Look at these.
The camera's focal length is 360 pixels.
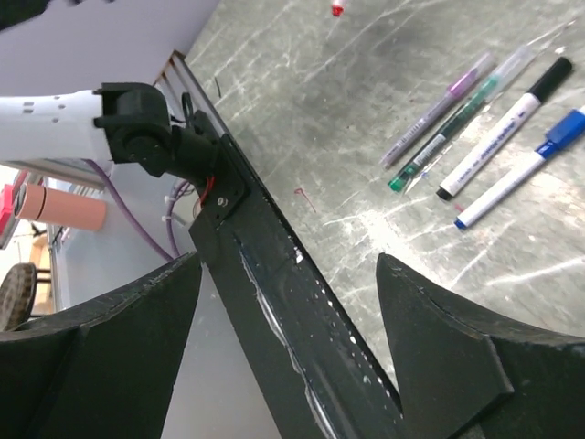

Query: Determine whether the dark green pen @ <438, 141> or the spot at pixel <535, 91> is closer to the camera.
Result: The spot at pixel <535, 91>
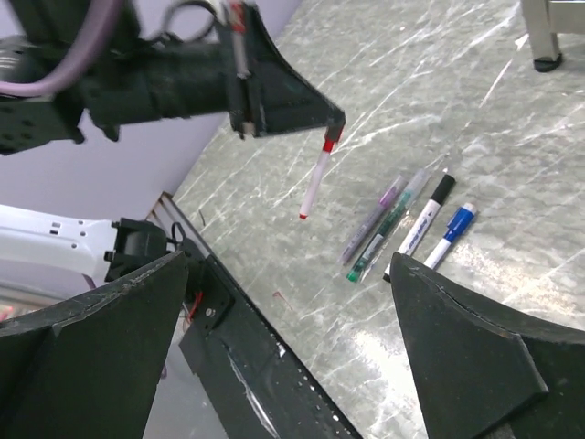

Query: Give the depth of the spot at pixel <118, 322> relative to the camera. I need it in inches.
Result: 4 inches
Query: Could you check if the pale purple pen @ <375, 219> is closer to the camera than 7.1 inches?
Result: No
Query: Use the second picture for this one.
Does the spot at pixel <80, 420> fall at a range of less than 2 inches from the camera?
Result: No
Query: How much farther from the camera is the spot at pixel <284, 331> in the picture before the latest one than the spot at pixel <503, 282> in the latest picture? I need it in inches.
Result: 2 inches
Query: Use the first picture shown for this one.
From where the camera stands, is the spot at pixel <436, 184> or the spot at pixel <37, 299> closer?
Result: The spot at pixel <436, 184>
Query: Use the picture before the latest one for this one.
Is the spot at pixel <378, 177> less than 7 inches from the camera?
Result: No
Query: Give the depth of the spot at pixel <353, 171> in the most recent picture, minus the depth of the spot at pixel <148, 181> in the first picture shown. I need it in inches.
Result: -6 inches
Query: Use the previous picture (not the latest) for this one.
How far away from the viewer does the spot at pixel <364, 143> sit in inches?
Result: 14 inches
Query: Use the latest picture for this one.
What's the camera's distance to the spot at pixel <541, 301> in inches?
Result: 11 inches
